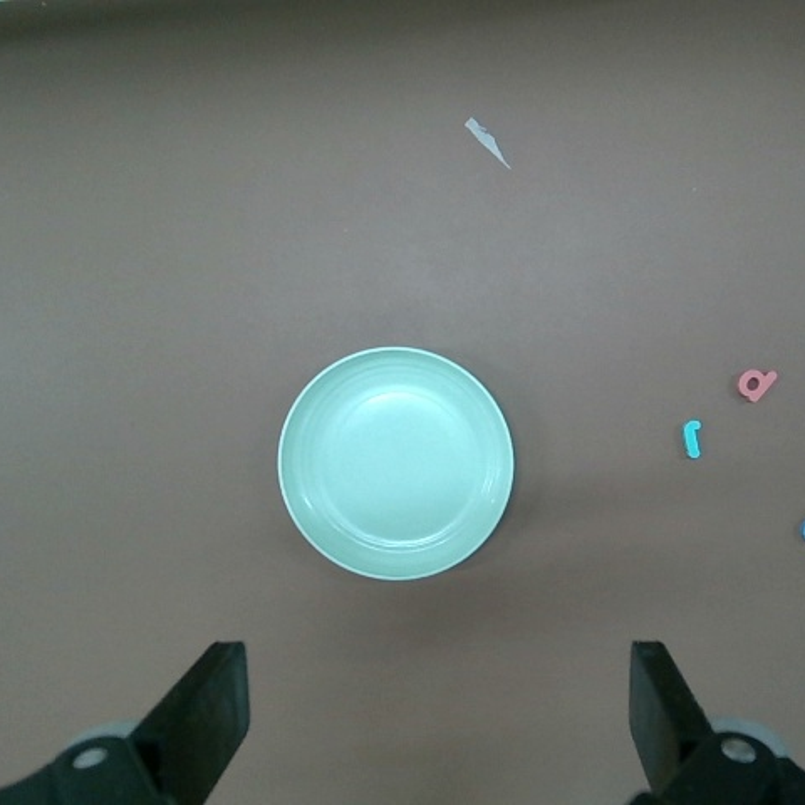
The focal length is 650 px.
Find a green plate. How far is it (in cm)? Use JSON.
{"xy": [396, 463], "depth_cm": 56.3}
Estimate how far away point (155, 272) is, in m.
0.560
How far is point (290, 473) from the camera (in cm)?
54.6
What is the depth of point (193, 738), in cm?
12.2
